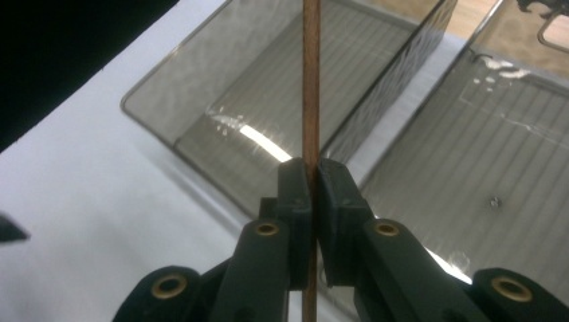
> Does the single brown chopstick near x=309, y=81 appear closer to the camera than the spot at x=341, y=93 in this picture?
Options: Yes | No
Yes
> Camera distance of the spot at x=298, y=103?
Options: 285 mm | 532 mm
285 mm
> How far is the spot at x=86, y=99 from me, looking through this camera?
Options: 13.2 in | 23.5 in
13.2 in
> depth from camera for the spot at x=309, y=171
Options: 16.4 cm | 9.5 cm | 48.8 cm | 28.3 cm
9.5 cm
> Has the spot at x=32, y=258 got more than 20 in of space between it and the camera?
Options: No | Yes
No
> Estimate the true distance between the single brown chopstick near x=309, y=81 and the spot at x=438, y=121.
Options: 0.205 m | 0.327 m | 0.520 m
0.205 m
